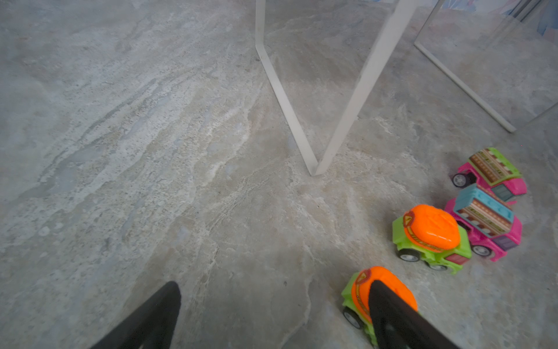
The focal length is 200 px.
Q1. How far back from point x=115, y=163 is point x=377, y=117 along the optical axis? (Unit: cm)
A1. 7 cm

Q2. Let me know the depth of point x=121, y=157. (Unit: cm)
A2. 16 cm

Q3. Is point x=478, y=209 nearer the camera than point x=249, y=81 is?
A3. Yes

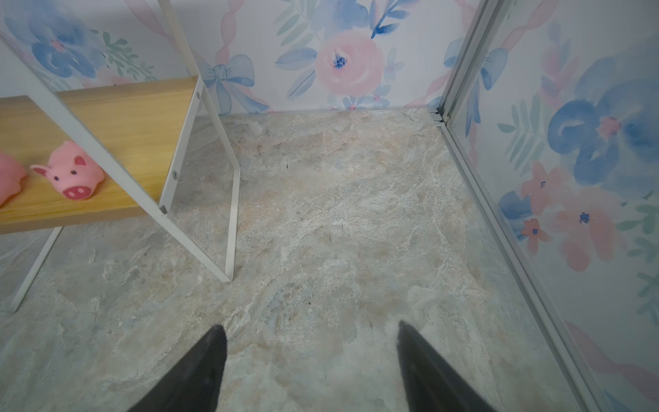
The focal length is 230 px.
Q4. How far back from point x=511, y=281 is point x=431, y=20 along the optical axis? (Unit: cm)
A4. 13 cm

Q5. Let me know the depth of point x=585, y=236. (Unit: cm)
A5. 29 cm

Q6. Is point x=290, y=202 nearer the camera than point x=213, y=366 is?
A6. No

